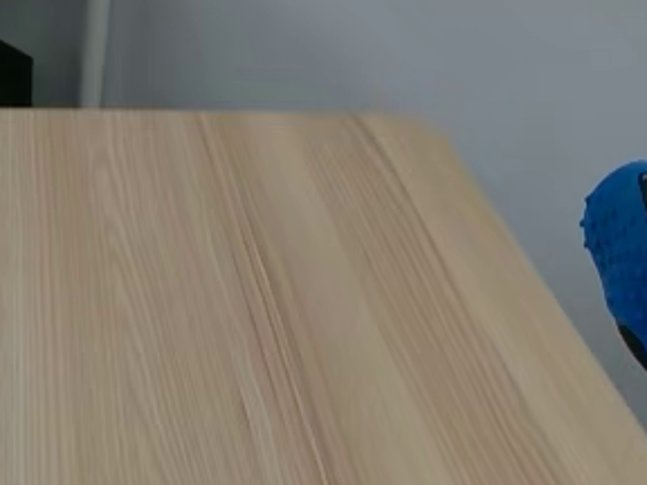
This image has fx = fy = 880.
The distance between the lens and the surface at (614, 122) is 0.958 m.
Between the surface at (625, 135) and the surface at (120, 432), the one that lies farther from the camera is the surface at (625, 135).
In camera coordinates, the surface at (140, 48) has a depth of 1.331 m.
